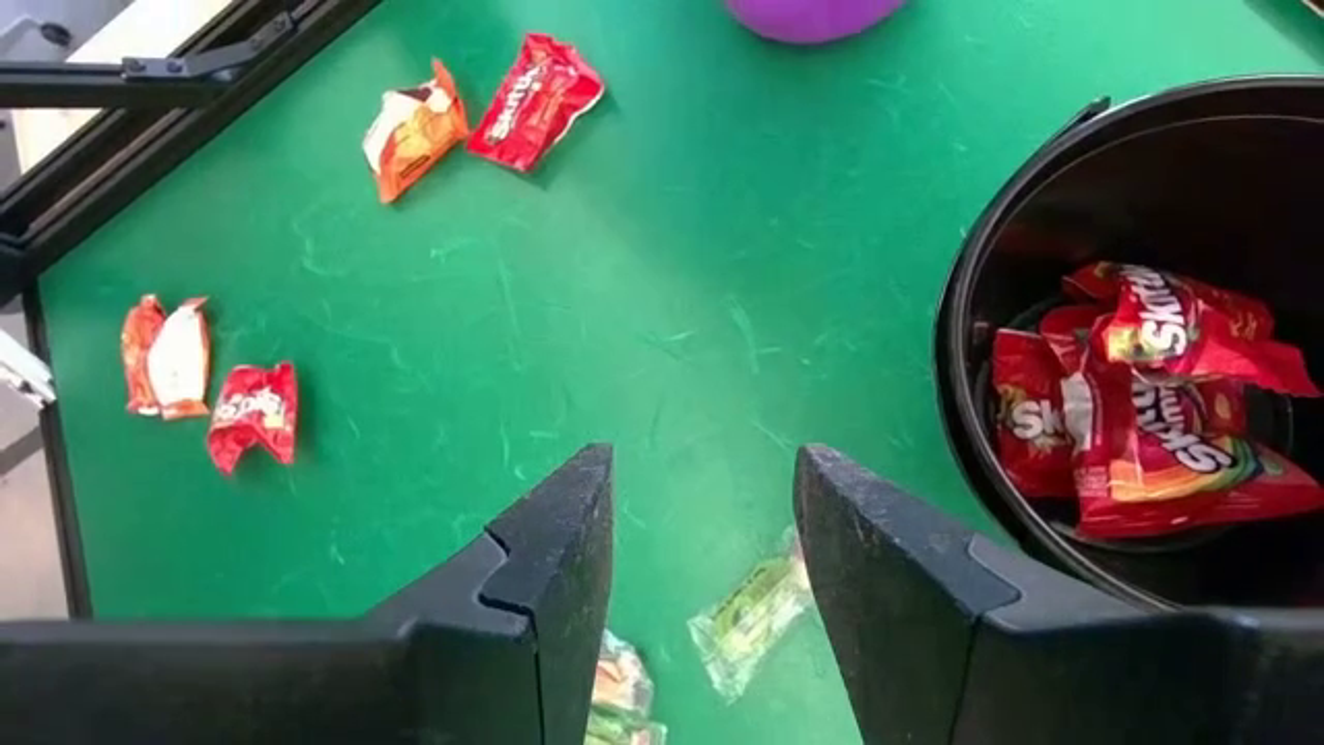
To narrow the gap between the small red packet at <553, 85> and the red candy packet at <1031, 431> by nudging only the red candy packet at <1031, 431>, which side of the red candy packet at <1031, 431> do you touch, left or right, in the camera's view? right
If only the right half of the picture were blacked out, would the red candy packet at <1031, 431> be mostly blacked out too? yes
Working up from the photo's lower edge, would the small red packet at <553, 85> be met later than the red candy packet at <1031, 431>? yes
